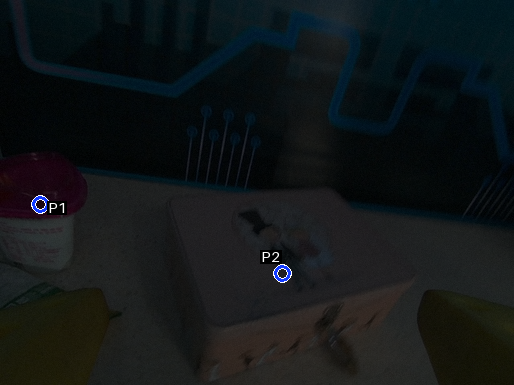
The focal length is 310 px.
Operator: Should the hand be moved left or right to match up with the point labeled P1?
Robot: left
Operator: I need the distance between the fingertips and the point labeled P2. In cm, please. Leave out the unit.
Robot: 21.4
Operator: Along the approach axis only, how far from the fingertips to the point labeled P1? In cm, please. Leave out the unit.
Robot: 17.4
